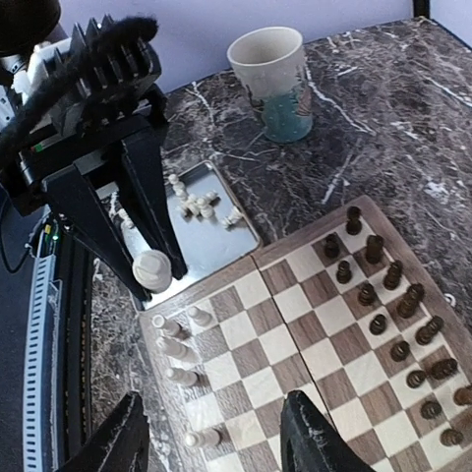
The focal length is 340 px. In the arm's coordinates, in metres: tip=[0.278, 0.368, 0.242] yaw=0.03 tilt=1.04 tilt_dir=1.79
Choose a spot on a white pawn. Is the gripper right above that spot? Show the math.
White pawn: at (179, 376)
Spot straight below the gripper: (293, 417)
Gap right in the image ≈ -0.092 m
Gap up in the image ≈ 0.040 m
Image right, in the arm's axes = (cos(yaw), sin(yaw)) = (cos(0.03), sin(0.03)) = (1.000, 0.030)
Image up, in the arm's axes = (-sin(yaw), cos(yaw)) = (-0.030, 1.000)
Move = gap right * image right + gap up * image up = -0.092 * (1.000, 0.030) + 0.040 * (-0.030, 1.000) = (-0.093, 0.037) m
Target = tip + move = (0.278, 0.368) + (-0.093, 0.037) = (0.185, 0.405) m
Distance to move = sqrt((-0.093)^2 + 0.037^2) = 0.100 m
Lined up (within 0.02 m)? 0.100 >= 0.02, so no
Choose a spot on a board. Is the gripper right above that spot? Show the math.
Board: at (288, 329)
Spot straight below the gripper: (293, 417)
Gap right in the image ≈ 0.004 m
Gap up in the image ≈ 0.081 m
Image right, in the arm's axes = (cos(yaw), sin(yaw)) = (cos(0.03), sin(0.03)) = (1.000, 0.030)
Image up, in the arm's axes = (-sin(yaw), cos(yaw)) = (-0.030, 1.000)
Move = gap right * image right + gap up * image up = 0.004 * (1.000, 0.030) + 0.081 * (-0.030, 1.000) = (0.002, 0.081) m
Target = tip + move = (0.278, 0.368) + (0.002, 0.081) = (0.280, 0.449) m
Distance to move = sqrt(0.002^2 + 0.081^2) = 0.081 m
Lined up (within 0.02 m)? 0.081 >= 0.02, so no
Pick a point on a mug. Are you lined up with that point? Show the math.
Mug: at (266, 64)
Spot straight below the gripper: (293, 417)
Gap right in the image ≈ 0.033 m, ignoring height (the point only appears left of the landing spot because of the viewpoint)
Gap up in the image ≈ 0.329 m
Image right, in the arm's axes = (cos(yaw), sin(yaw)) = (cos(0.03), sin(0.03)) = (1.000, 0.030)
Image up, in the arm's axes = (-sin(yaw), cos(yaw)) = (-0.030, 1.000)
Move = gap right * image right + gap up * image up = 0.033 * (1.000, 0.030) + 0.329 * (-0.030, 1.000) = (0.023, 0.330) m
Target = tip + move = (0.278, 0.368) + (0.023, 0.330) = (0.301, 0.698) m
Distance to move = sqrt(0.023^2 + 0.330^2) = 0.331 m
Lined up (within 0.02 m)? 0.331 >= 0.02, so no
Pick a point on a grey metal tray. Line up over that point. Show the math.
Grey metal tray: at (209, 246)
Spot straight below the gripper: (293, 417)
Gap right in the image ≈ -0.081 m
Gap up in the image ≈ 0.202 m
Image right, in the arm's axes = (cos(yaw), sin(yaw)) = (cos(0.03), sin(0.03)) = (1.000, 0.030)
Image up, in the arm's axes = (-sin(yaw), cos(yaw)) = (-0.030, 1.000)
Move = gap right * image right + gap up * image up = -0.081 * (1.000, 0.030) + 0.202 * (-0.030, 1.000) = (-0.087, 0.200) m
Target = tip + move = (0.278, 0.368) + (-0.087, 0.200) = (0.191, 0.568) m
Distance to move = sqrt((-0.087)^2 + 0.200^2) = 0.218 m
Lined up before moving (within 0.02 m)? 0.218 >= 0.02, so no
